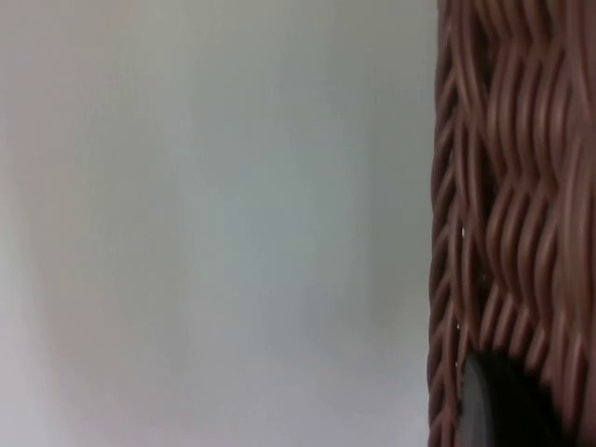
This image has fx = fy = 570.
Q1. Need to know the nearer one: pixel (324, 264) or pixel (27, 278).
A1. pixel (27, 278)

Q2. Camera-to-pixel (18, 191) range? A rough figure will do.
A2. 177 millimetres

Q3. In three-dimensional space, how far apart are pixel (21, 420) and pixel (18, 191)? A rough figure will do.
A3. 76 millimetres

